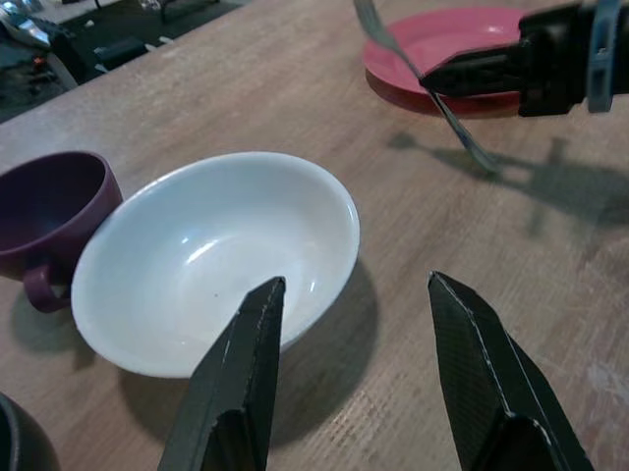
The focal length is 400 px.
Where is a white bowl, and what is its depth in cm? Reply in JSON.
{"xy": [167, 270], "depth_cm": 25.6}
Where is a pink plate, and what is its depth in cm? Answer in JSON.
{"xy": [430, 36], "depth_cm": 46.5}
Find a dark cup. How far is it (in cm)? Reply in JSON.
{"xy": [55, 235], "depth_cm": 22.2}
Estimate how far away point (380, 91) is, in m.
0.404
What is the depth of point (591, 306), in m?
0.215
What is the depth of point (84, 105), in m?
0.479
